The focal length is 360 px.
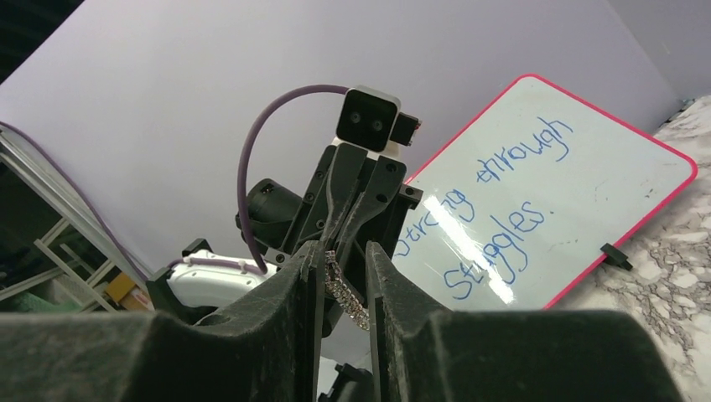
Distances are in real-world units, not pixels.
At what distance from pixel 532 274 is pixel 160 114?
72.5cm

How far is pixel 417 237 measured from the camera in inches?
23.77

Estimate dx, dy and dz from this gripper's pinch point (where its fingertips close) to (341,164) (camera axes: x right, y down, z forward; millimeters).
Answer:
(-5, -45, 94)

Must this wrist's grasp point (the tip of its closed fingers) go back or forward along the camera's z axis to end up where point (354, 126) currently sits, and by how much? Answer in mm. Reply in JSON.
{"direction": "forward", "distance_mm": 133}

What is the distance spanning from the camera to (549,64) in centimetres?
71.1

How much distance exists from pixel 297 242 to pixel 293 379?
0.16 m

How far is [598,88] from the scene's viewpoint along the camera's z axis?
2.360 ft

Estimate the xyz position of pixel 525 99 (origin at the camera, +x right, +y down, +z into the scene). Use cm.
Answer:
(28.5, -17.7, 61.5)

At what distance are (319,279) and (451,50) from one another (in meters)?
0.69

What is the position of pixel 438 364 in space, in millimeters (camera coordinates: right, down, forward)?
(7, 14, 32)

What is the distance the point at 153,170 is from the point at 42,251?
231.0cm

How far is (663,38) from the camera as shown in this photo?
0.65 metres

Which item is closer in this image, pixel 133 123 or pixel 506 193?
pixel 506 193

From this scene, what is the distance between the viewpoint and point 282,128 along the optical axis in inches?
28.79

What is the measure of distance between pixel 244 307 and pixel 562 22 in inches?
32.87

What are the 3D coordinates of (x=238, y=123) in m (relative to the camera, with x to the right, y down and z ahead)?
(-0.236, -0.158, 0.721)

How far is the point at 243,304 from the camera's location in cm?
8.5

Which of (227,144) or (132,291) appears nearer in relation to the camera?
(227,144)

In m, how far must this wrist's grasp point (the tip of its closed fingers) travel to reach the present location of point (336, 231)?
0.02

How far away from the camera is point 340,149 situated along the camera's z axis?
0.827 ft

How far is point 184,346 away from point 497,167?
61.2 cm

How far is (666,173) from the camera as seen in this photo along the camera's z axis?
1.624 feet

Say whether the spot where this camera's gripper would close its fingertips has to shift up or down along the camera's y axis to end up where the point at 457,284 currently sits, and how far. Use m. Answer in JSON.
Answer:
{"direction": "down", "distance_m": 0.105}

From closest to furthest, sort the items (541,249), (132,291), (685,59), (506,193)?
(541,249) → (506,193) → (685,59) → (132,291)

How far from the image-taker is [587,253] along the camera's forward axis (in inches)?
19.60

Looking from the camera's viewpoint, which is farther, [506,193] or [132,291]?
[132,291]

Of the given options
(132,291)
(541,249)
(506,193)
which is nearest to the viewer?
(541,249)
